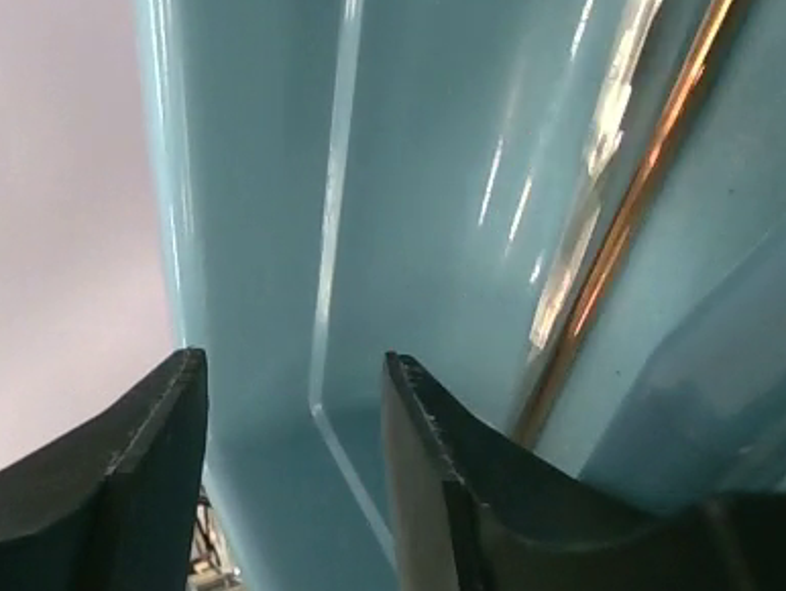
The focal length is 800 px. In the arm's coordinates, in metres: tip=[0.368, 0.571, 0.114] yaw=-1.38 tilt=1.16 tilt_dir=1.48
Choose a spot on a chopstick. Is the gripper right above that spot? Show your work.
Chopstick: at (666, 121)
Going straight down, the gripper lands at: (615, 264)
Offset right in the picture ≈ 0.004 m
Offset up in the picture ≈ 0.036 m
Picture right, in the arm's axes = (cos(yaw), sin(yaw)) = (cos(-1.38), sin(-1.38)) = (0.190, -0.982)
Picture up, in the arm's axes = (-sin(yaw), cos(yaw)) = (0.982, 0.190)
Move = offset right × picture right + offset up × picture up = 0.004 × (0.190, -0.982) + 0.036 × (0.982, 0.190) = (0.036, 0.003) m
Goal = tip + move = (0.368, 0.571) + (0.036, 0.003) = (0.404, 0.574) m
Length of the move = √(0.036² + 0.003²) = 0.036 m
Lined up (within 0.02 m)? 0.036 ≥ 0.02, so no
